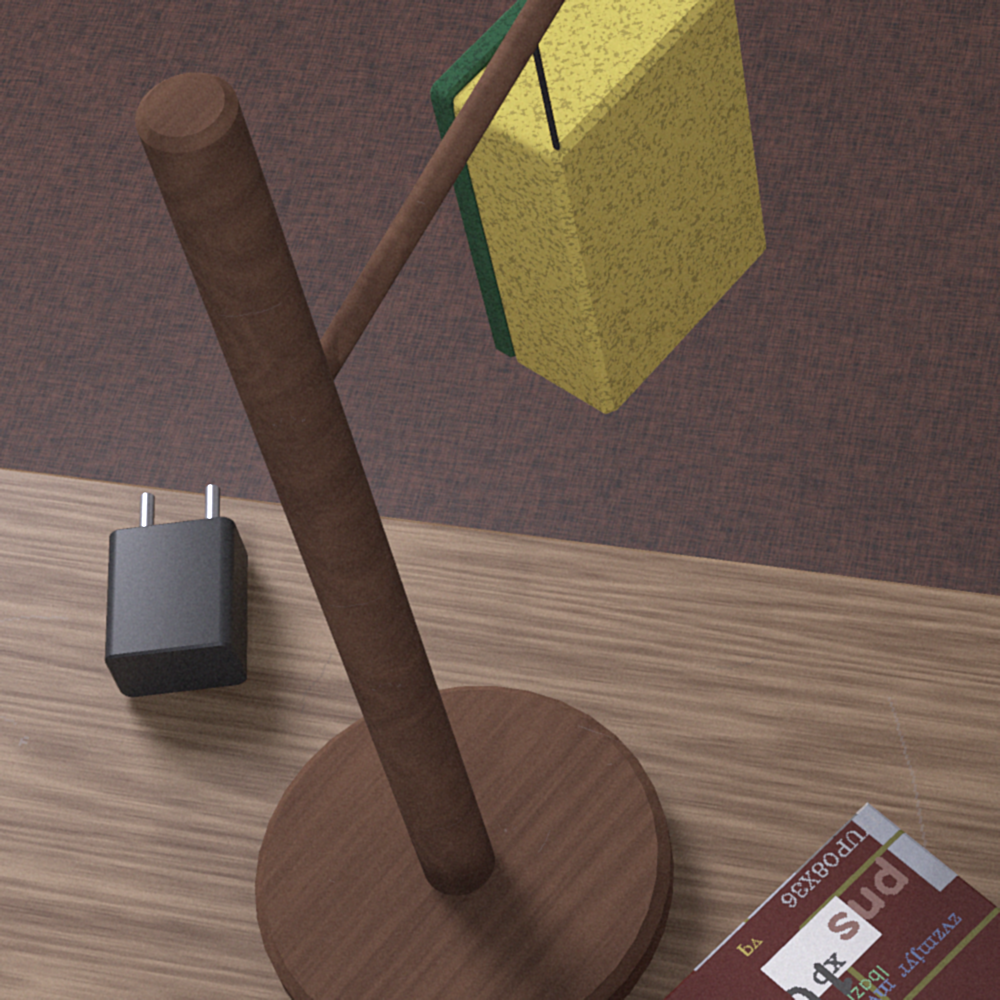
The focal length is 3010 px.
Compared with the sponge at <614, 191>, is the plug at <177, 603> farther from the camera? Write 1 for yes and 0 for no.
1
quick q: the spot at pixel <729, 298> under 4 meters from the cam? Write 1 for yes and 0 for no.
1
Of the spot at pixel <472, 249> and the spot at pixel <433, 507>, which sits deeper in the scene? Reply in plain English.
The spot at pixel <433, 507> is the more distant one.
how far between the sponge at <614, 191> and the spot at pixel <751, 78>
Round it. Reply in plain English.
Straight line: 1.2 meters.
Report the depth value at the spot at pixel <528, 377>. Round it. Reply in plain English.
Around 1.7 meters.
Along the viewing direction, how far away is the spot at pixel <983, 506>? Round it. Reply in plain English.
Estimated at 1.6 meters.
